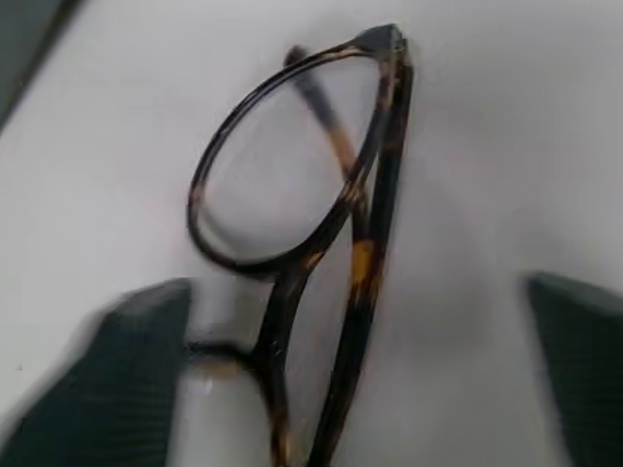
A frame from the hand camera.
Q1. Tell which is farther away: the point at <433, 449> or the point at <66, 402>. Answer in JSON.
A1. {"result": "point at <433, 449>"}

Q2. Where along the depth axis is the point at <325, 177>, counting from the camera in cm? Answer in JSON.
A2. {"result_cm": 13.4}

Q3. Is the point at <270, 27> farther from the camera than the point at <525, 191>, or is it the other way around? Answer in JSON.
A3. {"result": "point at <270, 27>"}

